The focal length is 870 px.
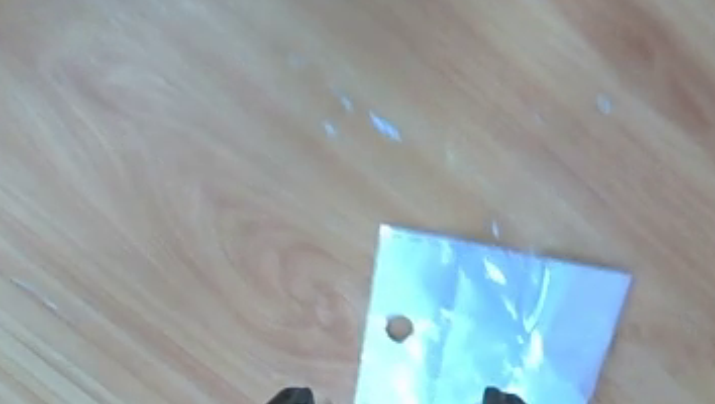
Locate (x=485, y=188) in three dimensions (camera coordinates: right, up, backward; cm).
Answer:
(3.3, 0.3, -21.9)

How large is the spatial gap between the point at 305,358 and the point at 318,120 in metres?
0.064

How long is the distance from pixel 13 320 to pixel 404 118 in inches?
4.63

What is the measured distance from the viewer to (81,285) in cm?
23.1

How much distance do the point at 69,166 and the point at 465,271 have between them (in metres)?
0.104

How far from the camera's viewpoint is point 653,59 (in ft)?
0.688

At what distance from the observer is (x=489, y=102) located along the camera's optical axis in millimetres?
214

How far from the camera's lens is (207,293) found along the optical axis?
0.753 ft

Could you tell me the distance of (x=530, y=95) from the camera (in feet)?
0.700

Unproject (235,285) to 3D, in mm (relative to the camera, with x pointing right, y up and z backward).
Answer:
(-32, -22, -228)

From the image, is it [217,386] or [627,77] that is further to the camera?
[217,386]

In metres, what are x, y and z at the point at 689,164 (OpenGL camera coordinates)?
(0.083, 0.009, -0.215)

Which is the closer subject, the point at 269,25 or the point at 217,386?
the point at 269,25

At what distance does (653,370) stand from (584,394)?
0.020 metres

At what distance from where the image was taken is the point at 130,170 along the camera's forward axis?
0.223m

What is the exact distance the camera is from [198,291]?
229mm

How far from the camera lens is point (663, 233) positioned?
0.717 feet

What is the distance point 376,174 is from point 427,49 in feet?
0.107

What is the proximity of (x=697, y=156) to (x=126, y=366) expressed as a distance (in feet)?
0.522

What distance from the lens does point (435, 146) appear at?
0.713 ft
